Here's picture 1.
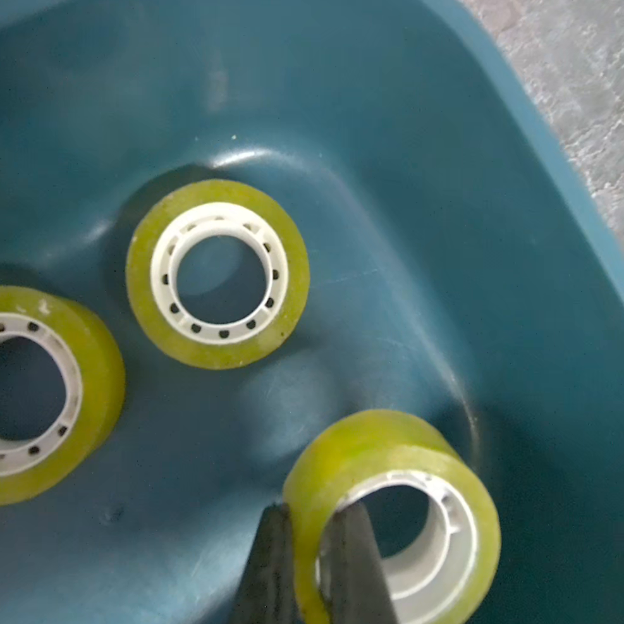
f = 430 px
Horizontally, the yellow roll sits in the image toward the left.
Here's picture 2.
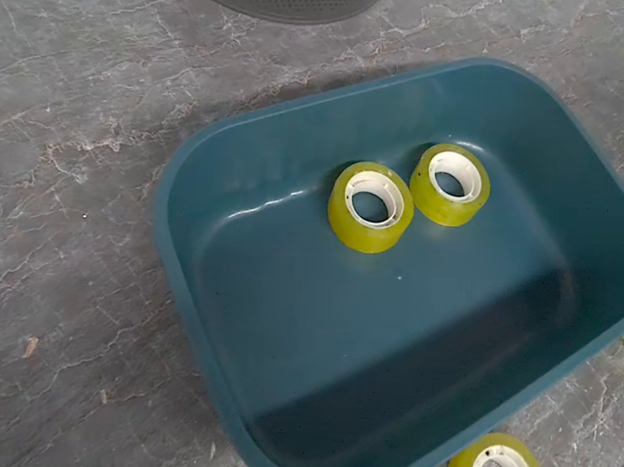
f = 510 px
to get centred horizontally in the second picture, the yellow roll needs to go left.
